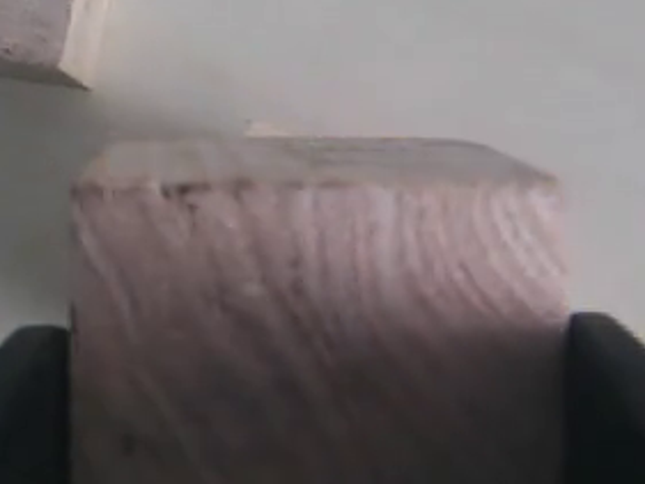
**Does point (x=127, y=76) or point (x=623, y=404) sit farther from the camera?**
point (x=127, y=76)

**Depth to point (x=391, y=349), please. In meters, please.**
0.109

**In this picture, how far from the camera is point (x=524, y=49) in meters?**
0.376

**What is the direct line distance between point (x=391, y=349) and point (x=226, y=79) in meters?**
0.282

